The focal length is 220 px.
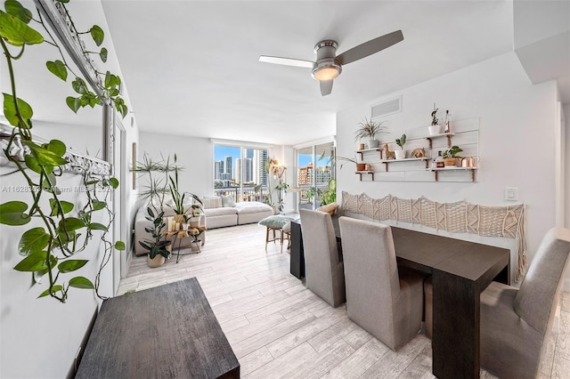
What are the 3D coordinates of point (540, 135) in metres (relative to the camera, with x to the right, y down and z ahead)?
(2.33, -0.49, 2.00)

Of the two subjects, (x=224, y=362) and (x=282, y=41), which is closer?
(x=224, y=362)

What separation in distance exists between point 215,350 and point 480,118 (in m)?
3.09

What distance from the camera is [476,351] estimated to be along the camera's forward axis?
130 cm

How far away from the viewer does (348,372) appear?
1486 mm

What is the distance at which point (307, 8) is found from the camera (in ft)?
5.16

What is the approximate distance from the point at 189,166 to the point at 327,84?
5.15 m

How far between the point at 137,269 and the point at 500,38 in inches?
189

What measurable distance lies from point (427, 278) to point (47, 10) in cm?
267

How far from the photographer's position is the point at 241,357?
1613mm

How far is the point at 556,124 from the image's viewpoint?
1937 mm

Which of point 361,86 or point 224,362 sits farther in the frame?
point 361,86

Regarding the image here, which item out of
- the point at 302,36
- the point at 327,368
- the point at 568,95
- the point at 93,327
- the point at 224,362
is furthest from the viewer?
the point at 568,95

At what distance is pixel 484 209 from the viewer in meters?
2.29

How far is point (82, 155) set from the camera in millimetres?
912

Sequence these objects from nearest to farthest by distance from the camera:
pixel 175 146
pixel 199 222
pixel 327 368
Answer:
pixel 327 368 → pixel 199 222 → pixel 175 146

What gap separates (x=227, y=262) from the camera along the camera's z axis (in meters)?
3.35

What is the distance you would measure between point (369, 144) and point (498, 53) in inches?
61.0

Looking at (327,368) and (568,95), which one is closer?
(327,368)

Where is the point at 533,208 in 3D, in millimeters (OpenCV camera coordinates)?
(2316, 179, 2049)

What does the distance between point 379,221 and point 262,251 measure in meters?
1.99

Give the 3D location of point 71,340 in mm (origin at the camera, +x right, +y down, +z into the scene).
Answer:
(-748, 529, 770)

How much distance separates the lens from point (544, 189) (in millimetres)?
1991
